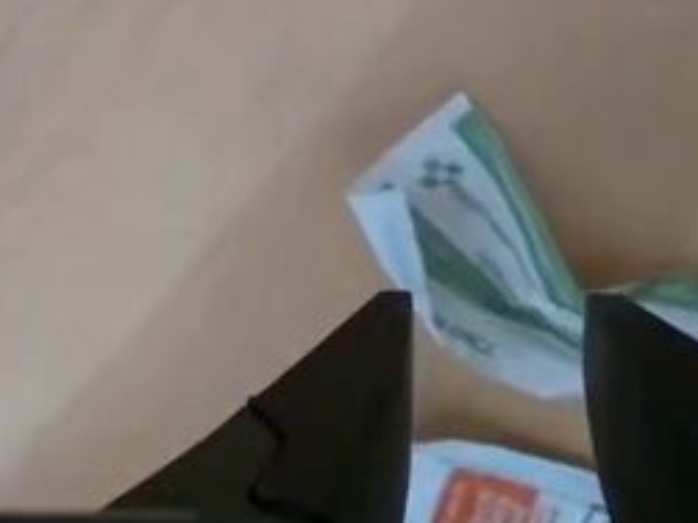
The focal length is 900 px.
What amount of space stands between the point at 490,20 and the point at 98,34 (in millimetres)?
62

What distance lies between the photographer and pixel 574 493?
0.147m

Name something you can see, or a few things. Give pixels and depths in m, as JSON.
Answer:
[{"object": "green-printed packet", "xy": [468, 257], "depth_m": 0.139}]

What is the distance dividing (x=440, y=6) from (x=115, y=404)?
3.48 inches

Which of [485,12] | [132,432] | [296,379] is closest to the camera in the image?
[296,379]

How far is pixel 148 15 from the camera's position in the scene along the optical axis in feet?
0.454

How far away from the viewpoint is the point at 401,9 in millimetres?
129

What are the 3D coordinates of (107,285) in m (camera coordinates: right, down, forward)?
(-0.041, 0.004, 0.155)

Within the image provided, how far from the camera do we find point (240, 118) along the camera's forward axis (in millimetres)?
140

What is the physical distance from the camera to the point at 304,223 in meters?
0.143

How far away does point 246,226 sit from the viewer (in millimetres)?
146

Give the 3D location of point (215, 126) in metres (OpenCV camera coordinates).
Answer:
(-0.021, -0.021, 0.142)

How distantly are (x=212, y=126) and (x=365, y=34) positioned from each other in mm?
29

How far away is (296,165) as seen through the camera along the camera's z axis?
141mm

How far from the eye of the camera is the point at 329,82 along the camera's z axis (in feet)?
0.444

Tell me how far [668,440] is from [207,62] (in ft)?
0.299

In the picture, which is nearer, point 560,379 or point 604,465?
point 604,465

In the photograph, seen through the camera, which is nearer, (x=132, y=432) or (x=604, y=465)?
(x=604, y=465)
